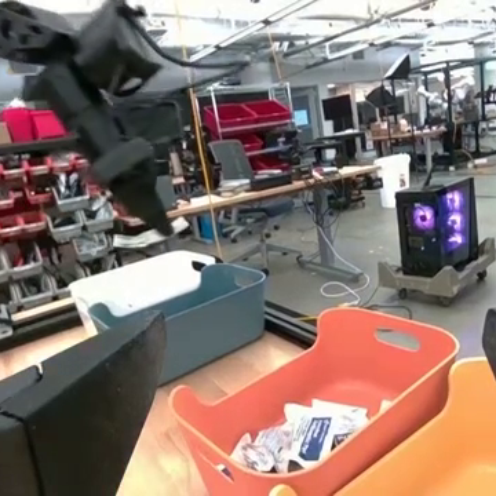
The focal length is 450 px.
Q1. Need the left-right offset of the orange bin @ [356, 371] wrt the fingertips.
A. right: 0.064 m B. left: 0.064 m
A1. A

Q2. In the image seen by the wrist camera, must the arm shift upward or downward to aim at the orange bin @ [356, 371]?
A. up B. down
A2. B

